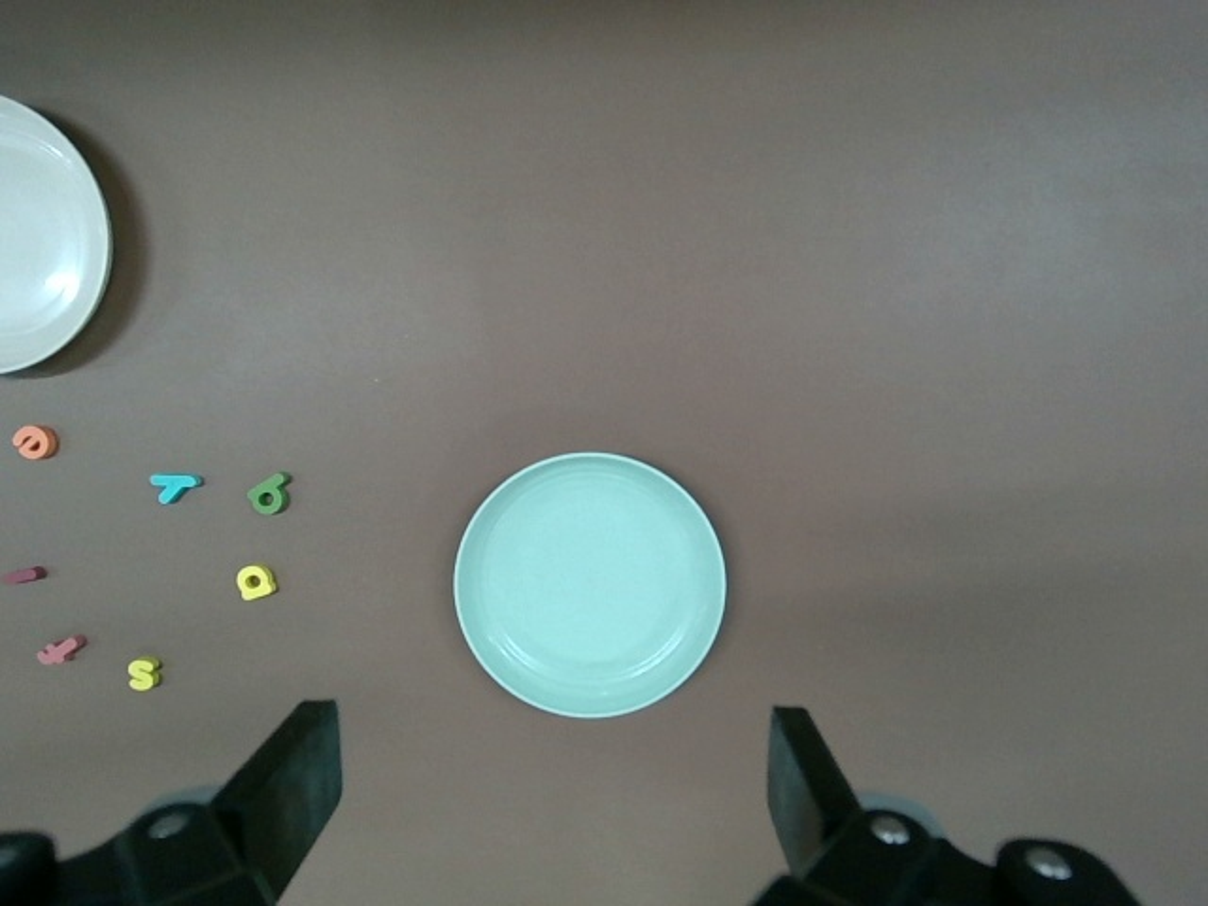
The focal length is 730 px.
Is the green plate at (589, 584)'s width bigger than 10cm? Yes.
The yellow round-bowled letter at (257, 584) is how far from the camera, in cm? 56.6cm.
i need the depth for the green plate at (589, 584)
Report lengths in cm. 55.3cm.
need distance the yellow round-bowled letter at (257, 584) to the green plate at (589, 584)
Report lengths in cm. 25.9cm.
